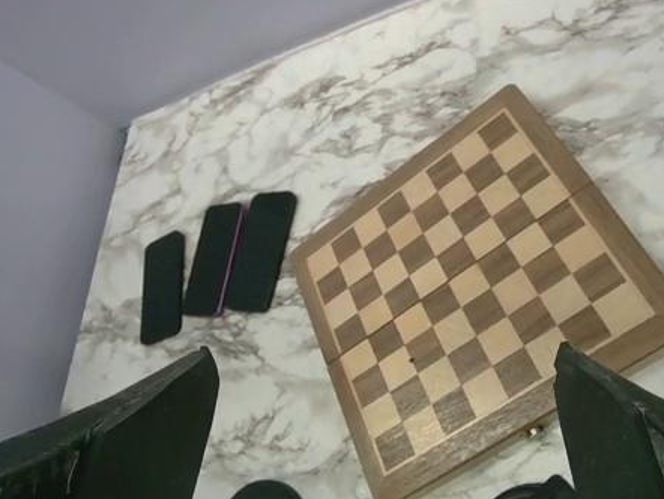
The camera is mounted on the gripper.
Counting only the direction the gripper points, the chessboard at (x=485, y=254) is ahead of the jaw tips by 26.9 cm.
The lateral offset of the chessboard at (x=485, y=254) from the gripper fingertips is 7.5 cm to the right.
